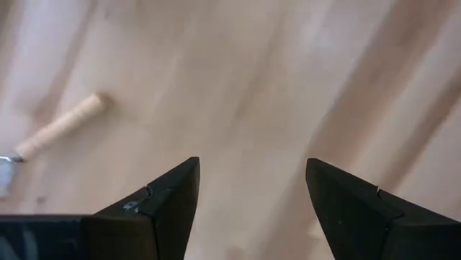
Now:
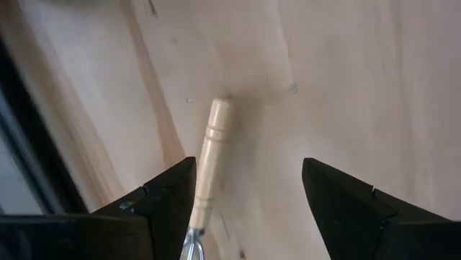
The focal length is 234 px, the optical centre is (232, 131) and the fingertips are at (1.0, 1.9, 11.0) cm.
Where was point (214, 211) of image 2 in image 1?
[45, 156]
